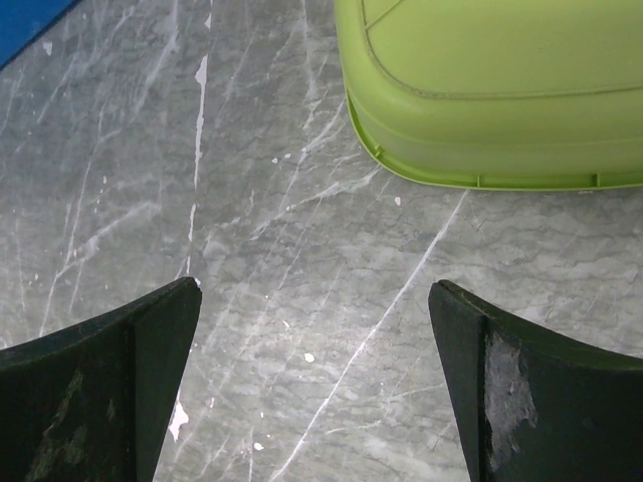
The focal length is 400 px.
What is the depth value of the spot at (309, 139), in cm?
27.2 cm.
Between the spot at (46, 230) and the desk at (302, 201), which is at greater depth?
The spot at (46, 230).
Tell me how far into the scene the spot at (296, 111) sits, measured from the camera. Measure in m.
0.273 m.
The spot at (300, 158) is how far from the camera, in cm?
27.6 cm.
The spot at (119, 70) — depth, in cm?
32.9 cm.
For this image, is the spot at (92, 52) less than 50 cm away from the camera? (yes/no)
Yes.
